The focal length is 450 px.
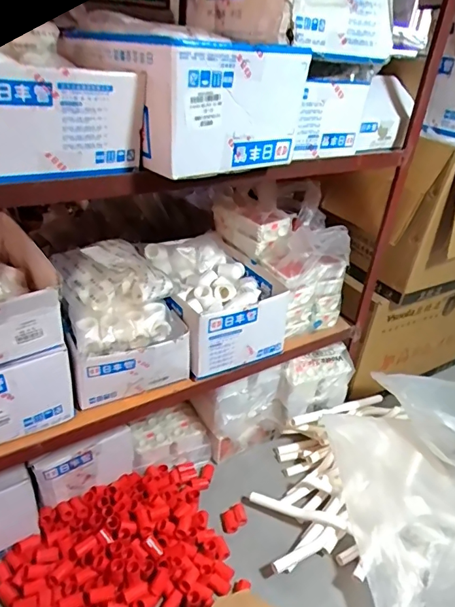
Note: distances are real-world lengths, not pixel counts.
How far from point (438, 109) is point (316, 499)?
2.869 feet

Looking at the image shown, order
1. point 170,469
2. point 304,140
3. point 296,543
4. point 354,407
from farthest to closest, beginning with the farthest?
1. point 354,407
2. point 170,469
3. point 296,543
4. point 304,140

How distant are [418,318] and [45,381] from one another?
0.944 metres

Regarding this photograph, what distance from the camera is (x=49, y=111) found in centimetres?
50.5

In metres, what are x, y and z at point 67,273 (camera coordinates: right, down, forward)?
(-0.273, -0.051, 0.766)

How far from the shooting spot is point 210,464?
1.059 meters

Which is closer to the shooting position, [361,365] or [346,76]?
[346,76]

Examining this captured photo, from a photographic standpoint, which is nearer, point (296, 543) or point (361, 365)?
point (296, 543)

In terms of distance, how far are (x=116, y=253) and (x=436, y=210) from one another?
66.1 cm

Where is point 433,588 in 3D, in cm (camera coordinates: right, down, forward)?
(36.6, 50.5, 79.5)

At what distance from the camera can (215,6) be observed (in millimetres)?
670

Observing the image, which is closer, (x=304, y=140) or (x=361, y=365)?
(x=304, y=140)

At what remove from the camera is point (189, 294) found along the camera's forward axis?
85.6 cm

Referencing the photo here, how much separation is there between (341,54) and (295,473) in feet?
2.793

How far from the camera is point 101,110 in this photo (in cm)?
50.0

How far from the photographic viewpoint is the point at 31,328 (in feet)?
2.028

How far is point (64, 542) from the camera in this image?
837 millimetres

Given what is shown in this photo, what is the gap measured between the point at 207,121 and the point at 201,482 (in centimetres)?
78.2

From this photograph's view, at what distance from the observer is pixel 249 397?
1013 millimetres

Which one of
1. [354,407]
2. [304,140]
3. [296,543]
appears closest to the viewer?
[304,140]

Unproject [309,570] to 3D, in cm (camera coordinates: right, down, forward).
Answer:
(15.9, 51.5, 86.6)

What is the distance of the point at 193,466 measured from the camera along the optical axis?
3.418 ft

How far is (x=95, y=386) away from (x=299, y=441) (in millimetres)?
598
